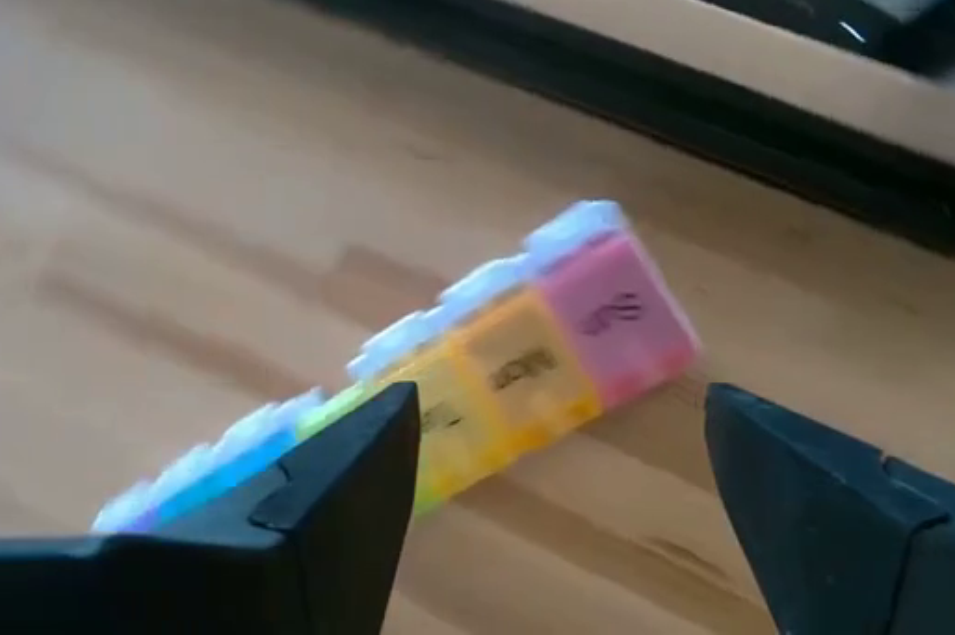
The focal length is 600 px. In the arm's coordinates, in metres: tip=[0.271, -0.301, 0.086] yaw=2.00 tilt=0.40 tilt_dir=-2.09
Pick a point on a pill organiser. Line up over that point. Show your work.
Pill organiser: pixel (554, 335)
Spot straight below the gripper: (608, 359)
Offset right in the image: about -0.015 m
Offset up in the image: about 0.007 m
Image right, in the arm's axes = (cos(yaw), sin(yaw)) = (cos(2.00), sin(2.00)) = (-0.416, 0.909)
Image up, in the arm's axes = (-sin(yaw), cos(yaw)) = (-0.909, -0.416)
Move = offset right * image right + offset up * image up = -0.015 * (-0.416, 0.909) + 0.007 * (-0.909, -0.416) = (0.000, -0.017) m
Goal = tip + move = (0.271, -0.301) + (0.000, -0.017) = (0.271, -0.318) m
Length of the move = sqrt(0.000^2 + (-0.017)^2) = 0.017 m
Lined up already (within 0.02 m)? 0.017 < 0.02, so yes
